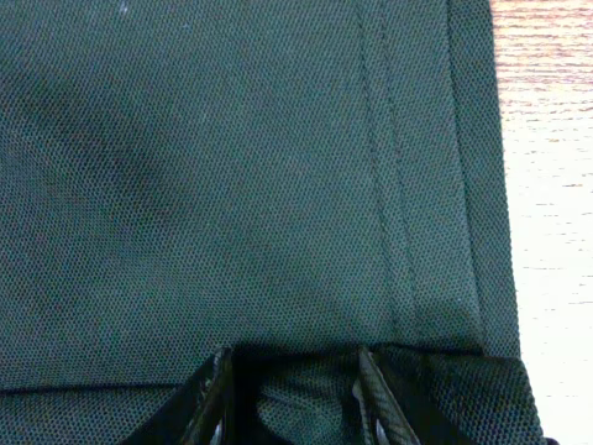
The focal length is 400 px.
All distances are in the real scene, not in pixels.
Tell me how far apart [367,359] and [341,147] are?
48 millimetres

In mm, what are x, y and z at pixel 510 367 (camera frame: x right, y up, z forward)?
(49, -33, 90)

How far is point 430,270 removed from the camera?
3.62 inches

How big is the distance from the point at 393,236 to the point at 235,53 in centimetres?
5.6

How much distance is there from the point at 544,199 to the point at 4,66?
13.2 centimetres

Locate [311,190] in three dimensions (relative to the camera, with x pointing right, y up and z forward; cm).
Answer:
(0.4, 0.7, 9.4)

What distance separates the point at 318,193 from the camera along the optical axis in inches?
3.70

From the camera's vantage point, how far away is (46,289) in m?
0.098

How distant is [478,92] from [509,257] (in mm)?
39

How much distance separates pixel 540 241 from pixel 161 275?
92 millimetres

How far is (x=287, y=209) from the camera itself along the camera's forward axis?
0.309 ft

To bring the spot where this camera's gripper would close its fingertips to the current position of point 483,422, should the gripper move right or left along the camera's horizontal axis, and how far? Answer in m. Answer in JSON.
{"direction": "right", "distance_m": 0.036}

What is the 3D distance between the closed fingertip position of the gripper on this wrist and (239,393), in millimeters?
17

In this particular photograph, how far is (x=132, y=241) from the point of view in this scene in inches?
3.80

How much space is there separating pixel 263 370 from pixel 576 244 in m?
0.082

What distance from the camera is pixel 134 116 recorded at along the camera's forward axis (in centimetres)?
9.5

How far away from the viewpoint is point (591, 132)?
0.092 m

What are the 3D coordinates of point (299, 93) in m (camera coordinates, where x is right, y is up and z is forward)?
(0.001, 0.030, 0.093)

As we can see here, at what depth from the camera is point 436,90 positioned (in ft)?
0.300

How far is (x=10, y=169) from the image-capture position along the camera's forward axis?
3.80 inches

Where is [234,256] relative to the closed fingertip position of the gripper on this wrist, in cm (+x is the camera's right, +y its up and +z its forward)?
(-1.7, 2.7, 0.0)
